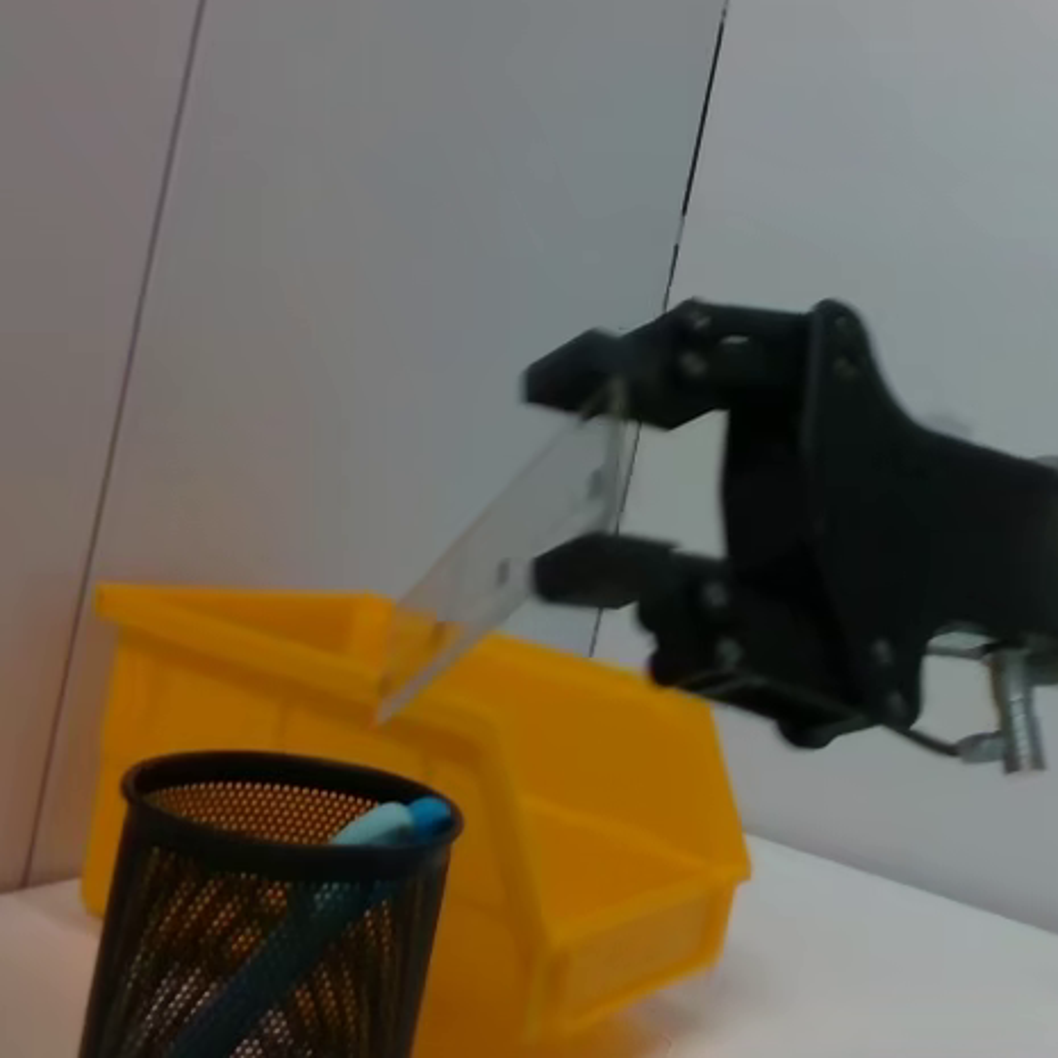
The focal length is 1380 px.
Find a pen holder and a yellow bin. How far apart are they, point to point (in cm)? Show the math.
Pen holder: pixel (260, 938), depth: about 31.4 cm
Yellow bin: pixel (599, 865), depth: about 54.4 cm
Gap in the image plane: about 7.1 cm
Depth gap = 54.4 - 31.4 = 23.0 cm
Straight-line distance = sqrt(gap in the image plane^2 + depth gap^2) = sqrt(7.1^2 + 23.0^2) = 24.1 cm
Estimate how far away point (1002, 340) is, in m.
0.816
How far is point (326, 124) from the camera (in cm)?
59.5
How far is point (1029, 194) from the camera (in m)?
0.816
